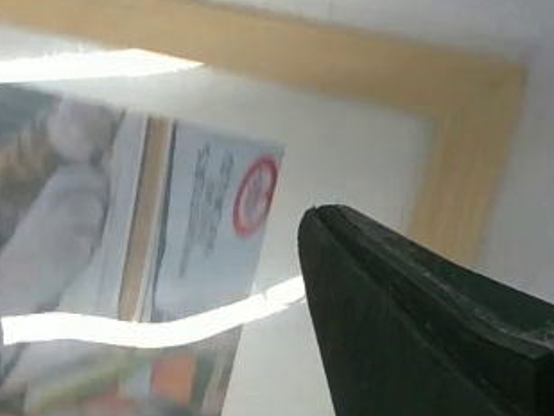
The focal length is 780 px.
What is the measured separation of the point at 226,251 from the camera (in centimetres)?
29.7

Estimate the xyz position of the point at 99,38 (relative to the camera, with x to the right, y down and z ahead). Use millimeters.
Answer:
(-65, -63, 280)

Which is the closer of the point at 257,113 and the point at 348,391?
the point at 348,391

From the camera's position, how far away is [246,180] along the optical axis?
289 mm

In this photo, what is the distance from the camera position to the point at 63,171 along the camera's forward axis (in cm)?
29.5

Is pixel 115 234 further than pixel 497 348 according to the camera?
Yes

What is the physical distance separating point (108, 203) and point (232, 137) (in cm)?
5.5

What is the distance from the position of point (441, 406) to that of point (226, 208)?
198 millimetres

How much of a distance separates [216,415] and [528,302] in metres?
0.228

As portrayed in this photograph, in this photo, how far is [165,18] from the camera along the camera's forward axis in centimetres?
27.6

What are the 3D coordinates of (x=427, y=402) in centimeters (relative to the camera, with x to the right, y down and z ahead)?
(1.7, 2.3, 10.3)

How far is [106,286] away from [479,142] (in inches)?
5.71

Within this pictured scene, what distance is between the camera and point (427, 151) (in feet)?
0.924

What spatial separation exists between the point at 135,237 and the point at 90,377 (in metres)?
0.063

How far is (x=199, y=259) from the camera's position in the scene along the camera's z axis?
0.299m

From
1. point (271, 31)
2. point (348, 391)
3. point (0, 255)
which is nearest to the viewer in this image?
point (348, 391)

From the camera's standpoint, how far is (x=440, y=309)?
0.099 meters

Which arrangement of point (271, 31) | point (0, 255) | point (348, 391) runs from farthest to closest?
point (0, 255)
point (271, 31)
point (348, 391)

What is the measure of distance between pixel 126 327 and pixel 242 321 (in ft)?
0.151

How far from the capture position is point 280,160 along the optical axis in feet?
0.941

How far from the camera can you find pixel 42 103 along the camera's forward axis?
0.947ft

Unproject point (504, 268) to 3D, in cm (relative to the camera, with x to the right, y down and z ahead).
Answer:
(7.4, 1.9, 29.0)

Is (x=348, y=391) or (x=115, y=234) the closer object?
(x=348, y=391)
